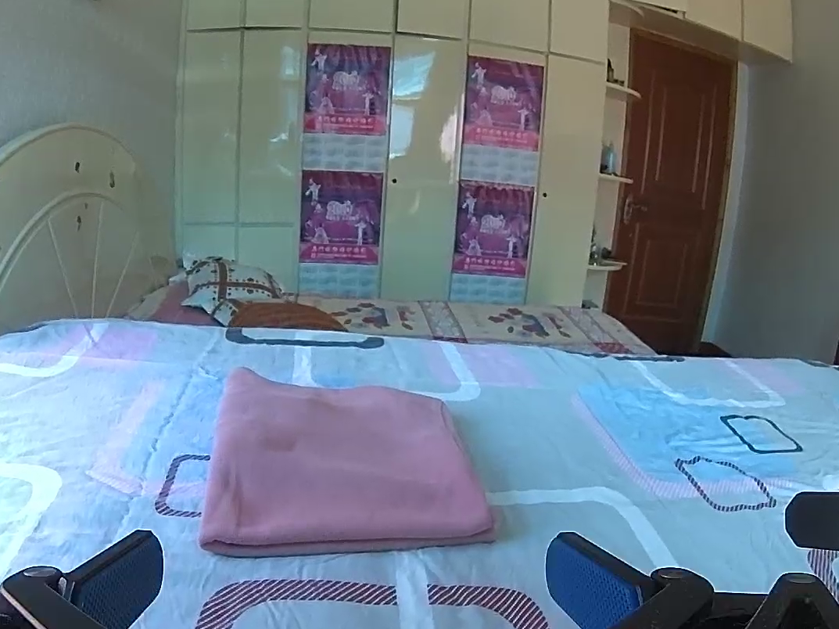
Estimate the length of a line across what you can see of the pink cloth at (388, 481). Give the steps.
True span ≈ 24.8 cm
Edges: (210, 458), (485, 495)
Span in the image = √((485 - 210)² + (495 - 458)²) = 277 px
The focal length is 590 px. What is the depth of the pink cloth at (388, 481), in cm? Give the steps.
Distance from the camera = focal length · true span / span in the image = 590 · 24.8 / 277 = 52.8 cm
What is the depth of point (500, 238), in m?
2.79
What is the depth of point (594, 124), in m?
2.57
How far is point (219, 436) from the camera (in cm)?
54.6
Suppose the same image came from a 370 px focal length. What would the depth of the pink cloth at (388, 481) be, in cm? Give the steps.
Distance from the camera = focal length · true span / span in the image = 370 · 24.8 / 277 = 33.1 cm
